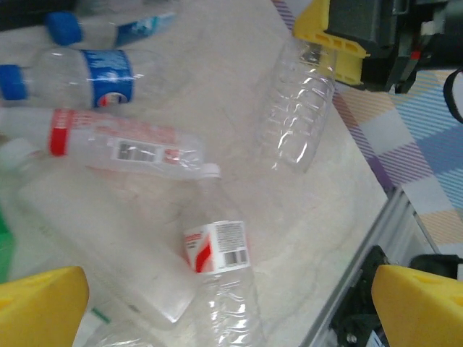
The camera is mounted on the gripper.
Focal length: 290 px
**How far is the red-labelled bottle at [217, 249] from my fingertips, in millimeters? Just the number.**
192

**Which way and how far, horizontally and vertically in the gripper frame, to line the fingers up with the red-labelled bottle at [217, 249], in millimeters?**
10 left, 117 down

